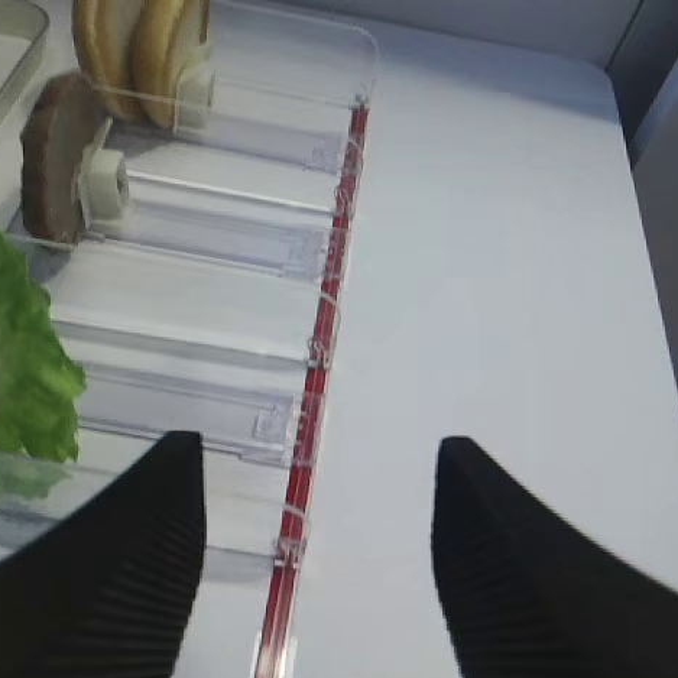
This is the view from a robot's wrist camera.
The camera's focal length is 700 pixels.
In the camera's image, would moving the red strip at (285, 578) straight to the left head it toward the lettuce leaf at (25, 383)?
yes

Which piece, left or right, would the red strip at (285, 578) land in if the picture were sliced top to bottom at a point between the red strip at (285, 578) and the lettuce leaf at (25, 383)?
right

